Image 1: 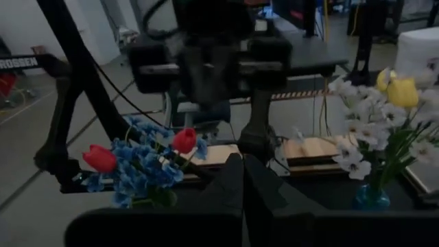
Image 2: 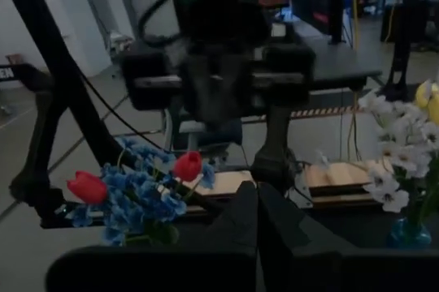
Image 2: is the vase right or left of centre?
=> right
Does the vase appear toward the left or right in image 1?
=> right
